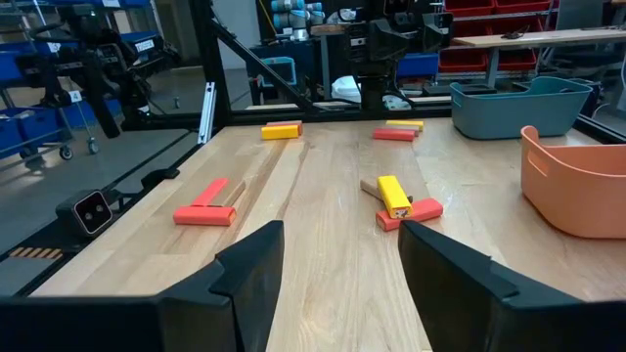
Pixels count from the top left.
**please estimate depth for the surface at (156, 251)
Use centimeters.**
approximately 35.2 cm

**How far from the camera would you say the surface at (305, 323) is, in centimeters?**
approximately 25.5 cm

**Of the surface at (507, 197) and the surface at (406, 68), which sits deeper in the scene?**
the surface at (406, 68)

**what is distance between the surface at (305, 323) and the surface at (101, 272)
Use centimeters.**
approximately 23.0 cm

**Relative to the camera, is the surface at (48, 206) farther off than the surface at (247, 207)?**
yes

**Need depth of the surface at (101, 272) from the camera. Use centimeters.**
approximately 32.9 cm

